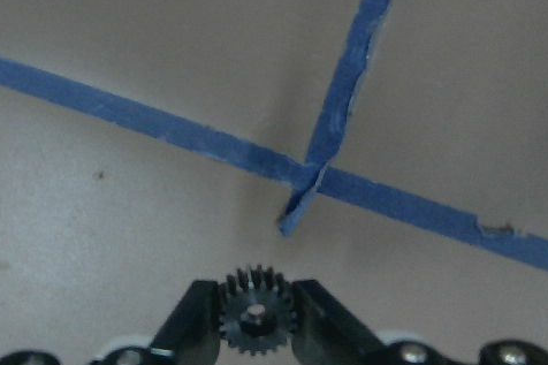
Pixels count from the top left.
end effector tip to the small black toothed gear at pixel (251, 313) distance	1.5 centimeters.
